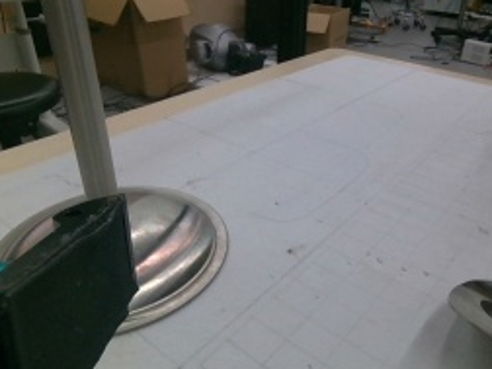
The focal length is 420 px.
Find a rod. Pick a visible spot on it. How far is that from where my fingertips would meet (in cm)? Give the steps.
Where the fingertips would meet: pixel (331, 212), depth ≈ 11.2 cm
Rod: pixel (96, 135), depth ≈ 23.1 cm
Forward = object depth − fingertip depth = 23.1 − 11.2 = 11.9 cm
Right of the fingertips ≈ -11.7 cm
Down from the fingertips ≈ -3.5 cm
Total distance = √(forward² + right² + down²) = √(11.9² + (-11.7)² + (-3.5)²) = 17.1 cm
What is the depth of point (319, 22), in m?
2.661
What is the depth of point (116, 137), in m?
0.423
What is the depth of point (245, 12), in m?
3.304
